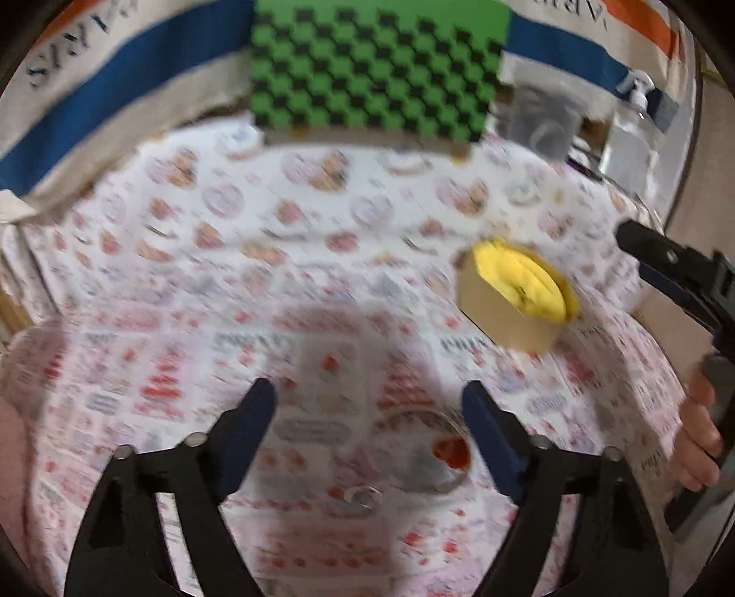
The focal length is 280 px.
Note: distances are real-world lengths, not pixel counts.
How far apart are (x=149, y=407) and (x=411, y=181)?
0.27 m

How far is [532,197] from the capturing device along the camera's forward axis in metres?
0.24

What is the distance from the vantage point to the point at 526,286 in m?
0.26

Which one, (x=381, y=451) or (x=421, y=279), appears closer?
(x=381, y=451)

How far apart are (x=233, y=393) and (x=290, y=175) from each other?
170 mm

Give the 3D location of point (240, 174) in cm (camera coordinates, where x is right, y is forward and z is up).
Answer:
(-10.3, 19.7, 10.9)

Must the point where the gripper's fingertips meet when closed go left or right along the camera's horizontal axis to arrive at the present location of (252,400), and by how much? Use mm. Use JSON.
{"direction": "left", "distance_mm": 39}

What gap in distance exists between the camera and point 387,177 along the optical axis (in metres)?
0.22

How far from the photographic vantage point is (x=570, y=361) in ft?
0.70

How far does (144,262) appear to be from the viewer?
0.786 feet

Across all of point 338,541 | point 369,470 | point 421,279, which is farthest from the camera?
point 421,279

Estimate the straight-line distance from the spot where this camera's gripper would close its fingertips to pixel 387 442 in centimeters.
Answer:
5.5

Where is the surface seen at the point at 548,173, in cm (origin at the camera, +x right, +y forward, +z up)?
(18.2, 21.6, 13.3)

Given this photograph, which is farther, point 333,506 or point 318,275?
point 318,275

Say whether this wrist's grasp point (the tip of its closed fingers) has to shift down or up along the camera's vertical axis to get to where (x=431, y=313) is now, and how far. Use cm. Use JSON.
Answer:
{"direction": "up", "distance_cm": 2.9}

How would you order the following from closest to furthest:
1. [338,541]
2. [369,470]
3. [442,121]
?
[338,541] < [369,470] < [442,121]

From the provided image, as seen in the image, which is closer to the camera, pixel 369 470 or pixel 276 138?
pixel 369 470

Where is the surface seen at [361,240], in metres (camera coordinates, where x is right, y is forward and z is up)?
(-0.004, 0.265, 0.063)

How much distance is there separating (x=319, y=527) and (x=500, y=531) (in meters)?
0.10

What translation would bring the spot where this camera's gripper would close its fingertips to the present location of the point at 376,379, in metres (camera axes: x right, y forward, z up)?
(0.008, 0.058, -0.014)

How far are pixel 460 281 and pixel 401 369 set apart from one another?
0.12 metres

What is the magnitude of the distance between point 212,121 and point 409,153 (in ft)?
0.57

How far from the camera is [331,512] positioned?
120 mm

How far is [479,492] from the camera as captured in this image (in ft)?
0.43

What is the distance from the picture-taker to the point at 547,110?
187 millimetres

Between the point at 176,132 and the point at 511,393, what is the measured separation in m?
0.35

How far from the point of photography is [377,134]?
0.19m
